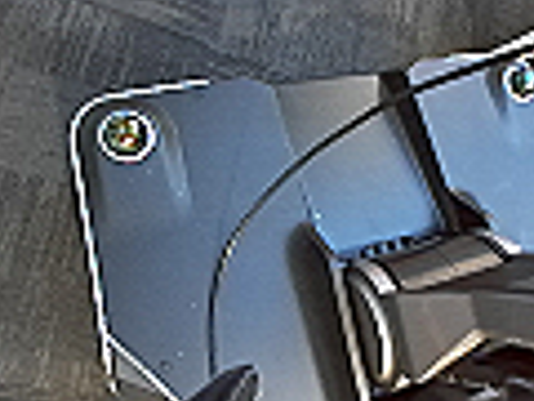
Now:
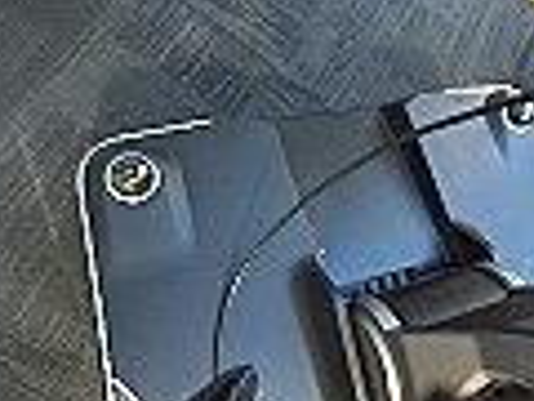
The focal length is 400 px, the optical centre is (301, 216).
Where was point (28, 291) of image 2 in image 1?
[38, 354]
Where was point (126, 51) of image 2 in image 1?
[41, 75]
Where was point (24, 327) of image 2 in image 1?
[47, 388]
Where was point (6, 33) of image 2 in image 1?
out of view
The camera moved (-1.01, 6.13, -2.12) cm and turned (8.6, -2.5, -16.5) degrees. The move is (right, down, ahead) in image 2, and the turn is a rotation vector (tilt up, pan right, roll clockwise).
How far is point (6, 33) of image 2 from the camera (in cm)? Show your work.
Match in image 1: out of view, so can't triangulate
Depth by eye ≈ 66.2 cm
